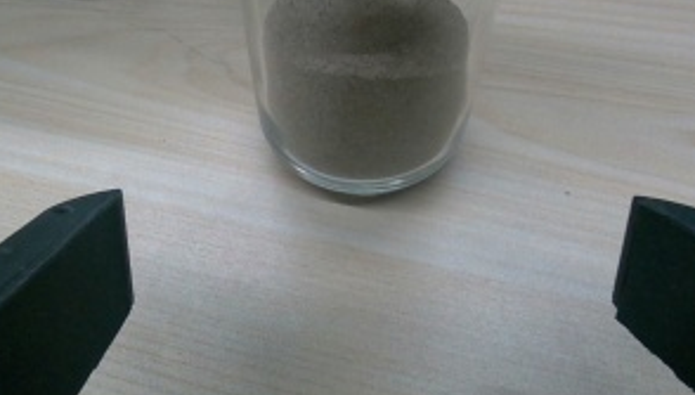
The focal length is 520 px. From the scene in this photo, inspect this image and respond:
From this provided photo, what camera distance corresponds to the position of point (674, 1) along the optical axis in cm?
20.9

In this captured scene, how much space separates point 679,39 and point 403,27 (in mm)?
145

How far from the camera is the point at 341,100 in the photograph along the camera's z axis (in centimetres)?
12.0

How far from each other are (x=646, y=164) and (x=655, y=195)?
12 mm

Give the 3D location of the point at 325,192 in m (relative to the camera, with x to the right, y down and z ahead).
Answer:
(-0.007, -0.002, 0.149)

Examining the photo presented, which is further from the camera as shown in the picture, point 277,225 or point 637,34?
point 637,34

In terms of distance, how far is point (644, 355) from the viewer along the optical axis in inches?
4.77

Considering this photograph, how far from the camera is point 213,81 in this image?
0.589ft

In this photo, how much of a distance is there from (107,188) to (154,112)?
0.03 meters

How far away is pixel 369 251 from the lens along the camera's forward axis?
0.14 metres

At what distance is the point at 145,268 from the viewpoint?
0.13 meters

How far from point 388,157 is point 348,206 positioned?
0.066 ft

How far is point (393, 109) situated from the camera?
4.82 inches

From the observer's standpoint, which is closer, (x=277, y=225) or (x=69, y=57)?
(x=277, y=225)

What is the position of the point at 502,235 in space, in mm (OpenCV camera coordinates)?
(41, 10, 141)

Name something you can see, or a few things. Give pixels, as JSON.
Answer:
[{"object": "clear glass jar", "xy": [367, 43]}]

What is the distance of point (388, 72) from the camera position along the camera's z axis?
114 mm
